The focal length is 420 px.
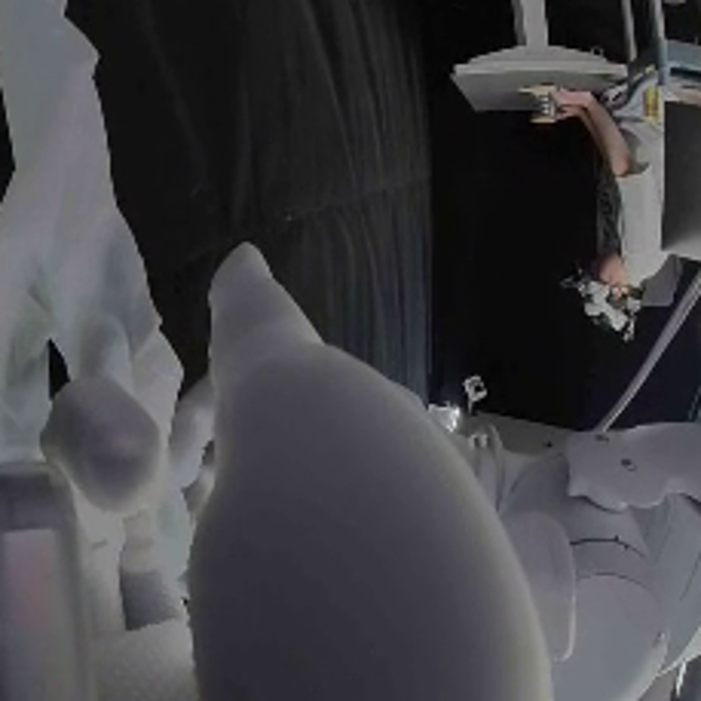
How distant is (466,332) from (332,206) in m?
1.76

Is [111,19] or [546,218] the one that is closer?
[111,19]

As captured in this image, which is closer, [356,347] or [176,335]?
[176,335]

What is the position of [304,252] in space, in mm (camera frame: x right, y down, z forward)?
(-113, -204, 1077)

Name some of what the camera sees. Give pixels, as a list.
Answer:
- mask [47, 130]

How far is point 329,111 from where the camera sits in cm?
116.6

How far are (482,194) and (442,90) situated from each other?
0.53 metres

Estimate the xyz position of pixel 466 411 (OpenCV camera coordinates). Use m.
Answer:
(0.820, 0.317, 2.918)

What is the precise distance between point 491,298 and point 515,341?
10.70 inches

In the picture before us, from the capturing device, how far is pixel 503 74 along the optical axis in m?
1.27

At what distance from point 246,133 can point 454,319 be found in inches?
84.19

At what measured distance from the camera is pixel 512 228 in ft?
8.16

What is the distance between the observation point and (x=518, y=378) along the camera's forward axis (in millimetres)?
2747

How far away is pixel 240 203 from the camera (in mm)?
808

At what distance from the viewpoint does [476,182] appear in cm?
246.8

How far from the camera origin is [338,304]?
1.30m

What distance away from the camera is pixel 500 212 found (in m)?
2.48

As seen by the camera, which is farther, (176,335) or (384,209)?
(384,209)
